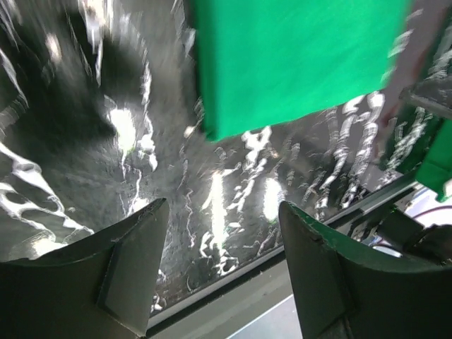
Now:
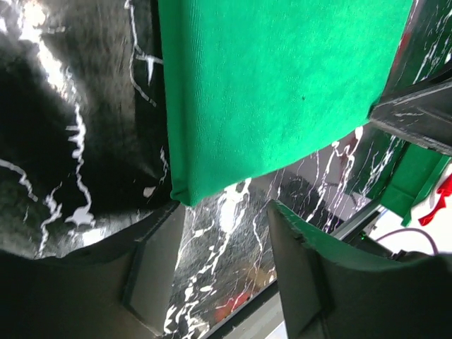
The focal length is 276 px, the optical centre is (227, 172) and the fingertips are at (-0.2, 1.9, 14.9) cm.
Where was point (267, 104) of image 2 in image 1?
[271, 65]
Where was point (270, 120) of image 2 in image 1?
[275, 76]
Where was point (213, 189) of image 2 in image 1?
[234, 130]
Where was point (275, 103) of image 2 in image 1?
[279, 63]
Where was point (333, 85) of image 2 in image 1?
[335, 51]
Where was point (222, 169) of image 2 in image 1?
[238, 115]
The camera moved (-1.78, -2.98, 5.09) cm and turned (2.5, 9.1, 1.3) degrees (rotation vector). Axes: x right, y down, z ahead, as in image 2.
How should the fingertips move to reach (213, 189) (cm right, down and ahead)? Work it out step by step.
Match in image 1: (234, 130)
Lens distortion: small
With the camera's turn undone = (234, 130) rotated by (-2.5, -9.1, -1.3) degrees = (189, 142)
Parallax in y = 142 − 189 = -47 px
Pixels from centre = 142 − 172 = -30 px
Depth = (focal length × move down − pixels from centre × move ahead) ÷ parallax = (276 × (-2.98) − (-30) × 5.09) ÷ (-47) = (-822.48 − (-152.7)) ÷ (-47) = -669.78 ÷ (-47) = 14.3 cm
Right of the camera = (x − centre x) × depth ÷ focal length = (213 − 227) × 14.3 ÷ 276 = -0.7 cm
Down from the camera = (y − centre y) × depth ÷ focal length = (189 − 172) × 14.3 ÷ 276 = 0.9 cm
From the fingertips = (right, down, depth) − fingertips = (-0.7, 0.9, 14.3) − (-0.2, 1.9, 14.9) = (-0.5, -1.0, -0.6) cm
Between the fingers? maybe
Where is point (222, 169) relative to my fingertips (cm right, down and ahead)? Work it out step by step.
Match in image 1: (238, 115)
Lens distortion: small
With the camera's turn undone = (238, 115) rotated by (-2.5, -9.1, -1.3) degrees = (193, 127)
Parallax in y = 127 − 169 = -42 px
Pixels from centre = 127 − 172 = -45 px
Depth = (focal length × move down − pixels from centre × move ahead) ÷ parallax = (276 × (-2.98) − (-45) × 5.09) ÷ (-42) = (-822.48 − (-229.05)) ÷ (-42) = -593.43 ÷ (-42) = 14.1 cm
Right of the camera = (x − centre x) × depth ÷ focal length = (222 − 227) × 14.1 ÷ 276 = -0.3 cm
Down from the camera = (y − centre y) × depth ÷ focal length = (169 − 172) × 14.1 ÷ 276 = -0.2 cm
From the fingertips = (right, down, depth) − fingertips = (-0.3, -0.2, 14.1) − (-0.2, 1.9, 14.9) = (-0.1, -2.1, -0.8) cm
Between the fingers? no
